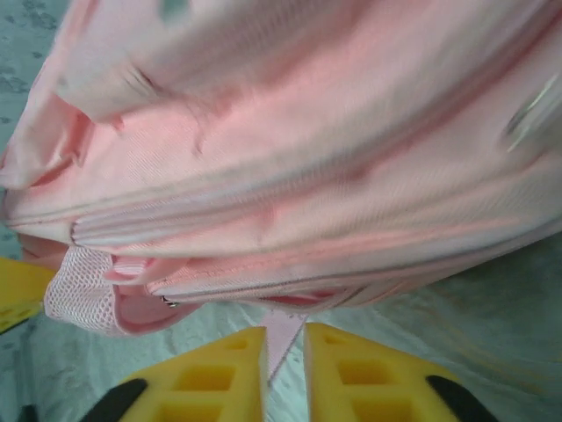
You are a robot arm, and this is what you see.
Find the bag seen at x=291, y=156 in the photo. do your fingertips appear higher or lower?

lower

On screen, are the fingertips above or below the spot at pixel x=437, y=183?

below

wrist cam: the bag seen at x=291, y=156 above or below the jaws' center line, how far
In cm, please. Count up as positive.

4.8

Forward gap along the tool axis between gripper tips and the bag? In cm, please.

1.3

